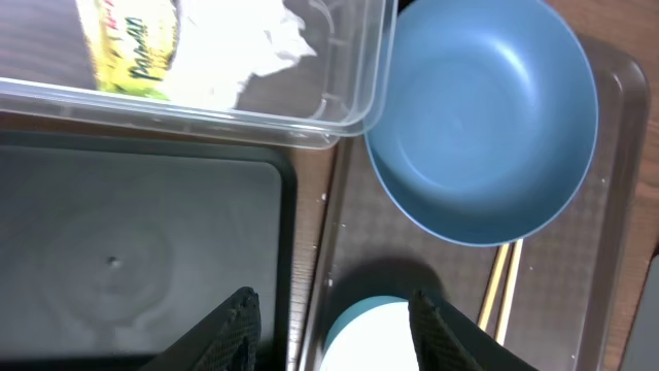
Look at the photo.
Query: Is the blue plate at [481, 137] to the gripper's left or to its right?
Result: Right
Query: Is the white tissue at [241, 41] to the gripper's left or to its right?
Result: Left
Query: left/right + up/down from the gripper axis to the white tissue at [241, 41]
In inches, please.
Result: 2.6 in to the left, 2.3 in up
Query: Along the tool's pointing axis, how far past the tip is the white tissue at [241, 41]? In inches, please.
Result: About 7.7 in
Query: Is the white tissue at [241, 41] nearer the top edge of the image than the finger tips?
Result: Yes
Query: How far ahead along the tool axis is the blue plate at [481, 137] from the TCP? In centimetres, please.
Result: About 22.5 cm
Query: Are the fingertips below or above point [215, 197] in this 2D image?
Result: Below
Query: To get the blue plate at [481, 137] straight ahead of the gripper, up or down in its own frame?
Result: Down
